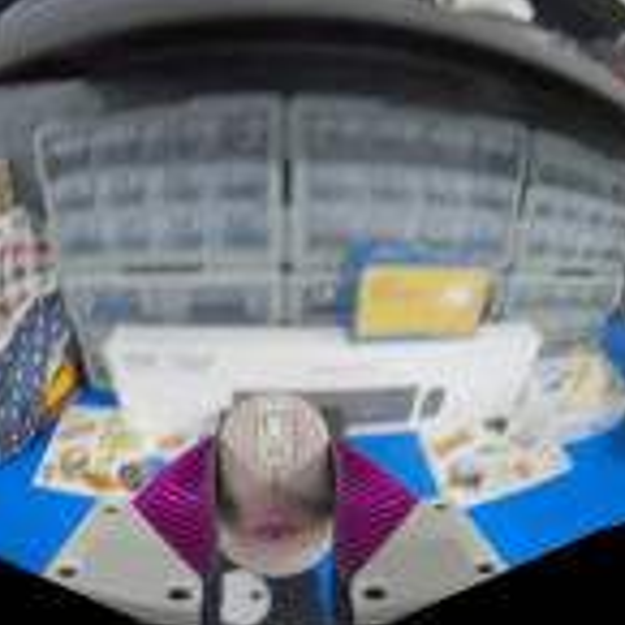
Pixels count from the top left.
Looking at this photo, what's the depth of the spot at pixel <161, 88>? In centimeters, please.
43.4cm.
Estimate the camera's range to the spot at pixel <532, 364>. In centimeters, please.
44.7cm.
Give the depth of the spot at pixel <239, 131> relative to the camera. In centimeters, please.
34.1cm.
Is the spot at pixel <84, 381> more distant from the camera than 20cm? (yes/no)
Yes.
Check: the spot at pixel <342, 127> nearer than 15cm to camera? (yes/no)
No.
